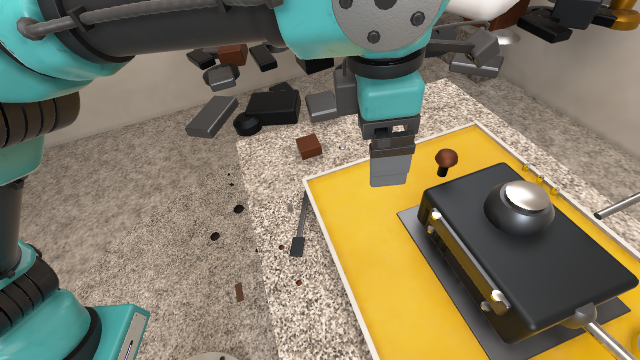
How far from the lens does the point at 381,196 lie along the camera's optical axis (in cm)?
84.0

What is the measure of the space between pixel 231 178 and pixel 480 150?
5.361 feet

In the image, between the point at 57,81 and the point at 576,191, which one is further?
the point at 576,191

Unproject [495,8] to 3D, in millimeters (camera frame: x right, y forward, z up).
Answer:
(870, 1379, 851)

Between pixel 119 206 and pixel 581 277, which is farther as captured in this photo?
pixel 119 206

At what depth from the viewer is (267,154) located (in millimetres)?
1094

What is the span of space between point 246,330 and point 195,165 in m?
1.34

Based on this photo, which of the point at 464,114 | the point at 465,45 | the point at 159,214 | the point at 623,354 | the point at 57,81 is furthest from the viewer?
the point at 159,214

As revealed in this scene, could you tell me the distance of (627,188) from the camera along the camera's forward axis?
1.61m

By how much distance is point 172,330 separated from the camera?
1397mm

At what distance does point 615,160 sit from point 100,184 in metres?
3.60

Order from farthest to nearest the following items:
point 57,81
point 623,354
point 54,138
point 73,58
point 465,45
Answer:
point 54,138 > point 623,354 > point 465,45 > point 57,81 > point 73,58

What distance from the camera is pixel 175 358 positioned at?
1313 millimetres

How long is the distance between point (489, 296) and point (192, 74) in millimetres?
2764

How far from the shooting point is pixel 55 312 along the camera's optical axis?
553 mm

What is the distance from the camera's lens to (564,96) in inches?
79.45

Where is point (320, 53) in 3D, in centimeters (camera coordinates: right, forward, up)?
(0.0, 16.6, 7.5)

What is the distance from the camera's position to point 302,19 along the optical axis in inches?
5.50

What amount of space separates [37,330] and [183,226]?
52.54 inches

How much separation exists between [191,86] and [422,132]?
2.33 meters

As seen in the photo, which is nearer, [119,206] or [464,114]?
[464,114]

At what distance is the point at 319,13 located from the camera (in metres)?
0.14

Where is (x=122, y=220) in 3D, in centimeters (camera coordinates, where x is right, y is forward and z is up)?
(-135.3, 190.4, -27.7)
